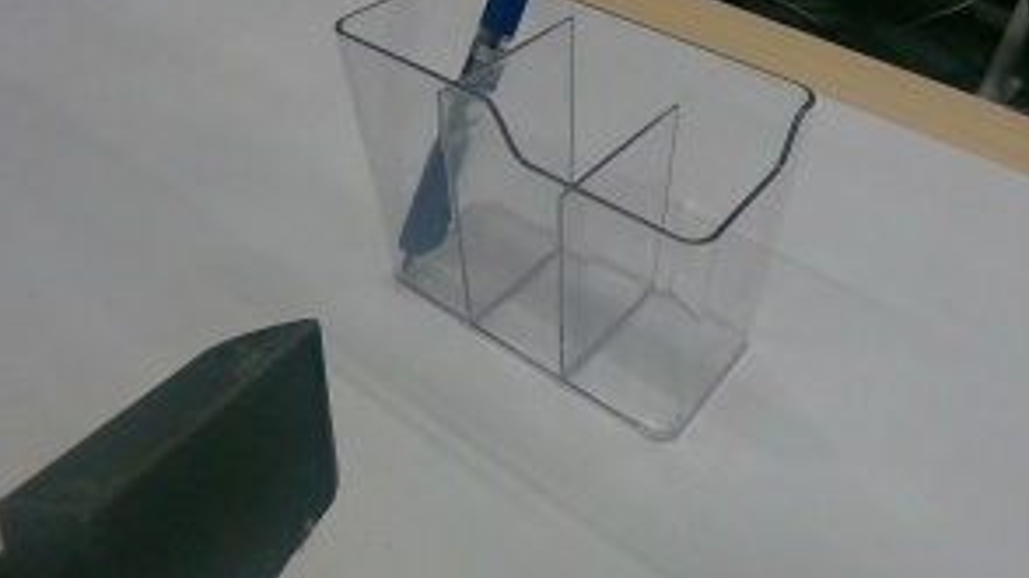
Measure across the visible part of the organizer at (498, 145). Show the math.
Actual span ≈ 11.0 cm
Edge pixels: (486, 331), (605, 16)
Apparent span = √((605 - 486)² + (331 - 16)²) = 337 px
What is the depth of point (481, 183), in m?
0.214
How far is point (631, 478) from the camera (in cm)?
23.6
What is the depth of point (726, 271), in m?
0.202
